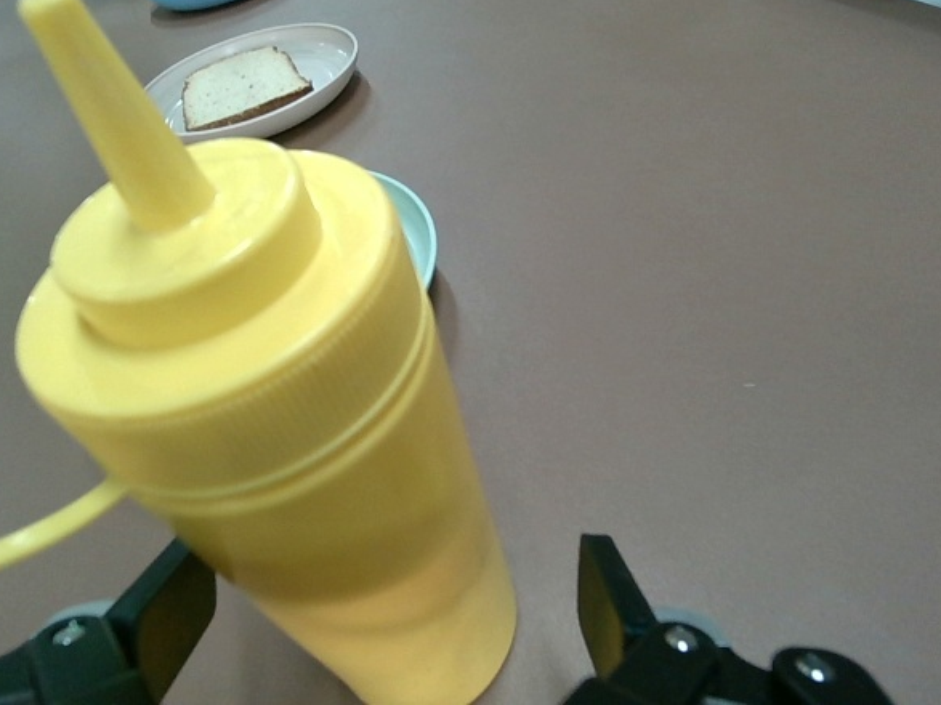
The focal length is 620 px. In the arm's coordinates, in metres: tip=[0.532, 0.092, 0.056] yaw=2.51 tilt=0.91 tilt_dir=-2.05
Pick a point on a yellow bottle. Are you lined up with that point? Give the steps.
Yellow bottle: at (226, 327)
Where the gripper would land, going straight down: (402, 548)
Offset right in the image ≈ 0.001 m
Offset up in the image ≈ -0.015 m (measured in the arm's xy plane; from this camera angle, the point appears above the landing spot)
Image right, in the arm's axes = (cos(yaw), sin(yaw)) = (cos(2.51), sin(2.51)) = (-0.807, 0.590)
Image up, in the arm's axes = (-sin(yaw), cos(yaw)) = (-0.590, -0.807)
Move = offset right × image right + offset up × image up = 0.001 × (-0.807, 0.590) + (-0.015) × (-0.590, -0.807) = (0.008, 0.013) m
New position = tip + move = (0.532, 0.092) + (0.008, 0.013) = (0.540, 0.105) m
Distance to move = √(0.008² + 0.013²) = 0.015 m
Lined up (within 0.02 m)? 0.015 < 0.02, so yes
